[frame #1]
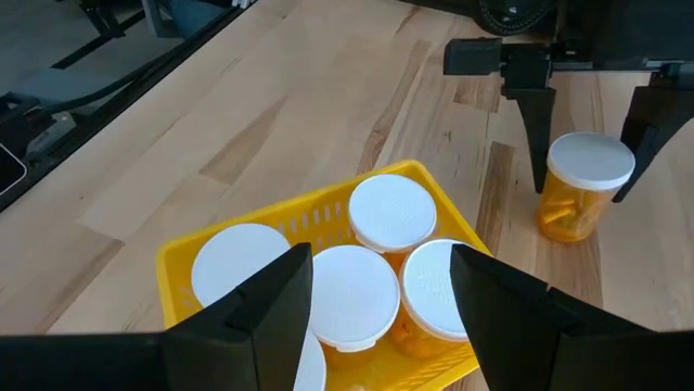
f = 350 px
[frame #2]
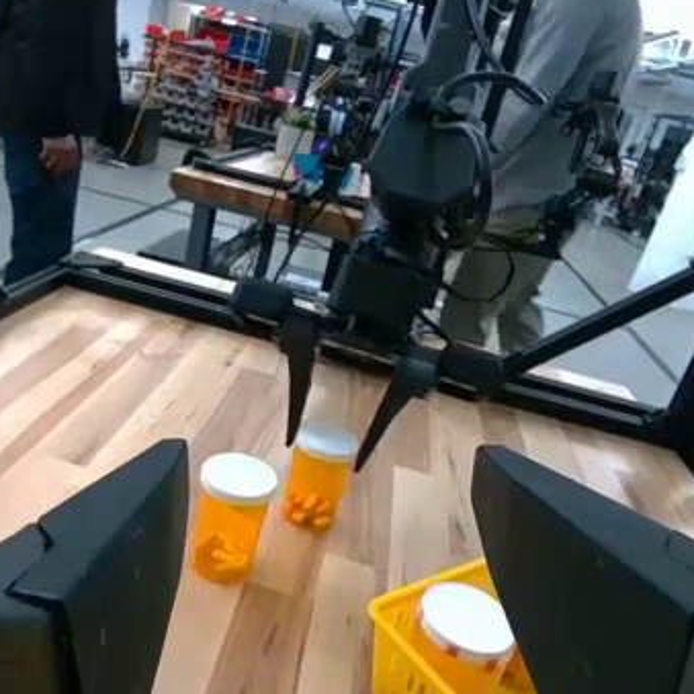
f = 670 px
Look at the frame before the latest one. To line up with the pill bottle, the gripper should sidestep right.
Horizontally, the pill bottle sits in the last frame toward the left.
